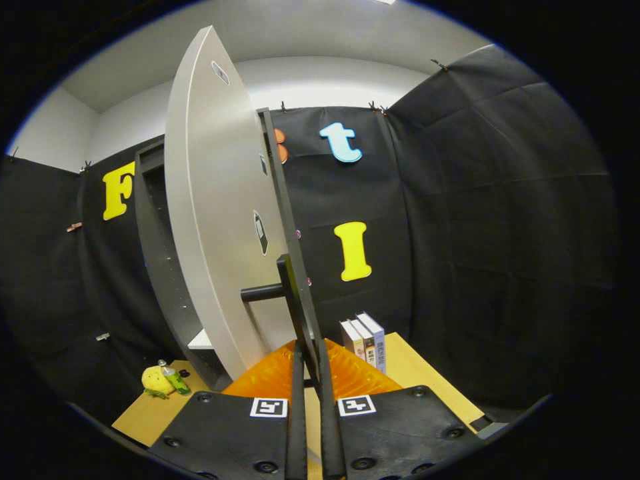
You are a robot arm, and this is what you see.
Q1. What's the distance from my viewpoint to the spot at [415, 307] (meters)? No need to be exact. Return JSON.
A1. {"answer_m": 1.07}

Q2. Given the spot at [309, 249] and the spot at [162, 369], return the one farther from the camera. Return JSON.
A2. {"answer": "spot at [309, 249]"}

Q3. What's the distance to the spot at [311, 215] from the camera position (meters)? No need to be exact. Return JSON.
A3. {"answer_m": 1.00}

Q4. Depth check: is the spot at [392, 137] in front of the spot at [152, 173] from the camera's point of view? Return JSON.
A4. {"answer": false}

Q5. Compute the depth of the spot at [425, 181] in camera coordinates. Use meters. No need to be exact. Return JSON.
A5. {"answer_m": 0.93}

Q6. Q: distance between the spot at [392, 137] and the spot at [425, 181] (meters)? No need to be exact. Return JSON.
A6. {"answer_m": 0.39}

